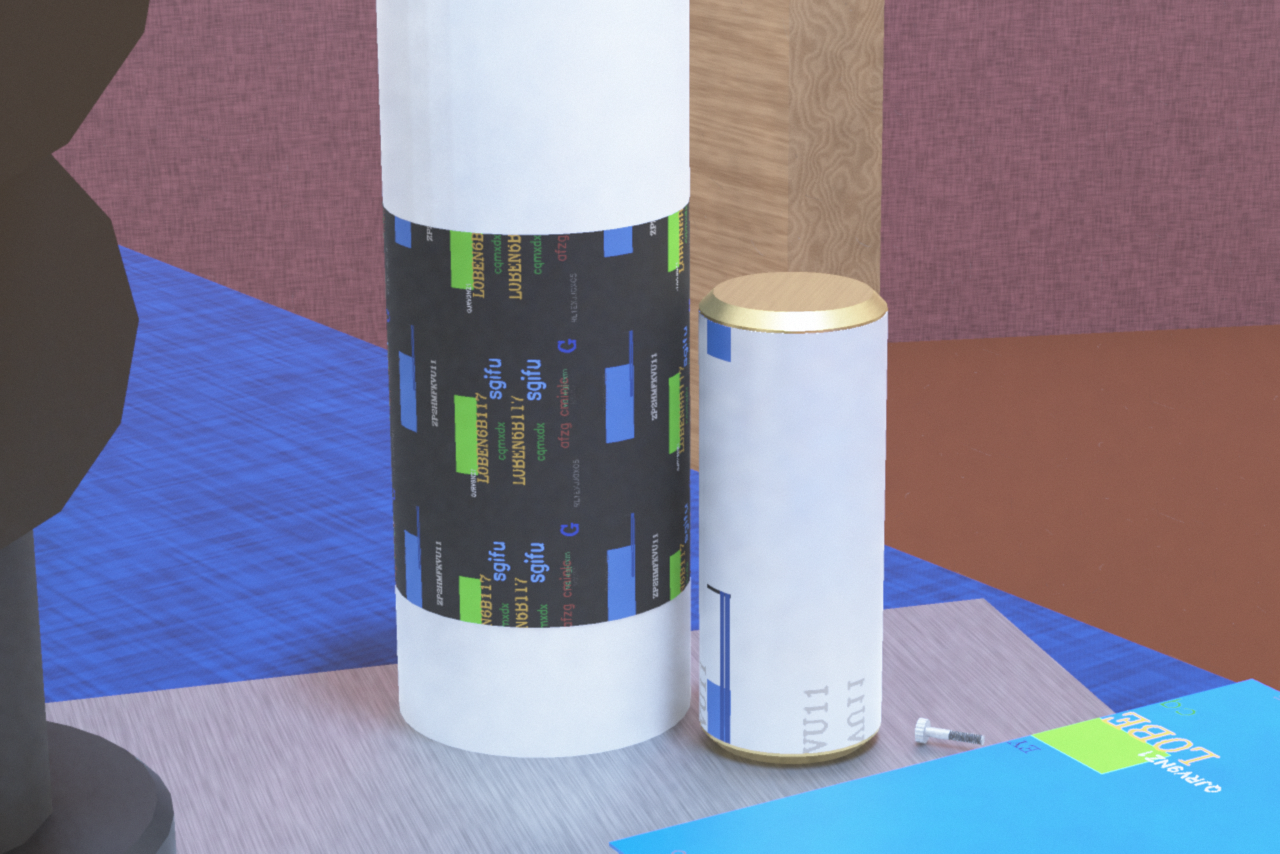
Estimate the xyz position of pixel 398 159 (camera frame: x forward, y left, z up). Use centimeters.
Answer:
(86.7, 6.7, 7.5)

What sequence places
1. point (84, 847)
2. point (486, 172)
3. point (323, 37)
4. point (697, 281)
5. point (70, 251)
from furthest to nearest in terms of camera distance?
point (323, 37) → point (697, 281) → point (486, 172) → point (84, 847) → point (70, 251)

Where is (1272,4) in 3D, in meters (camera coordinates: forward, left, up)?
(3.537, -0.719, 0.480)

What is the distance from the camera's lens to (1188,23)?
3.529 metres

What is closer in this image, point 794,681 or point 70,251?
point 70,251

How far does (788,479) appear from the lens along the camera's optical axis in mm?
863

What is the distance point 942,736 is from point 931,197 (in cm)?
267.9

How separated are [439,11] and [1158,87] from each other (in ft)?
9.168

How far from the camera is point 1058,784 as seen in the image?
2.614 feet

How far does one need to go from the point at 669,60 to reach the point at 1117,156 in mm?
2764

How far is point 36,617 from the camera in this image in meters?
0.762

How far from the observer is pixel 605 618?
890 mm

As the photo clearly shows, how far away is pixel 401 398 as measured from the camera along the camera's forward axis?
89.0cm

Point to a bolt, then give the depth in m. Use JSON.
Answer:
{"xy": [946, 734], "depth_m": 0.901}

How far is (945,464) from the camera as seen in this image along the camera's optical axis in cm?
315.2

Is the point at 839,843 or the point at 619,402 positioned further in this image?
the point at 619,402

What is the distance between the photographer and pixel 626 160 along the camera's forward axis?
33.66 inches

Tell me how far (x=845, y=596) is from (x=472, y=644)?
0.354ft
